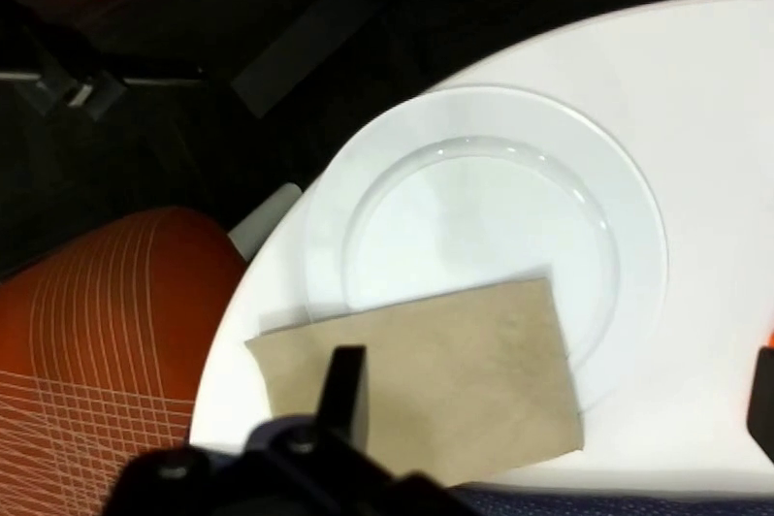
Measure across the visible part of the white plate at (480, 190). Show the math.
Physical size ≈ 17.5 cm
Edges: (324, 173), (664, 286)
Apparent size = √((664 - 324)² + (286 - 173)²) = 358 px
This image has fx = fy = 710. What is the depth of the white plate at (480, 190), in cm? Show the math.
Depth = focal length · physical size / apparent size = 710 · 17.5 / 358 = 34.7 cm
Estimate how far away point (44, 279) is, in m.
0.766
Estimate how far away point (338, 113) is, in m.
1.075
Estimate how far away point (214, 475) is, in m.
0.109
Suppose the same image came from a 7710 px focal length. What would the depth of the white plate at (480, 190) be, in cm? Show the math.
Depth = focal length · physical size / apparent size = 7710 · 17.5 / 358 = 376.9 cm
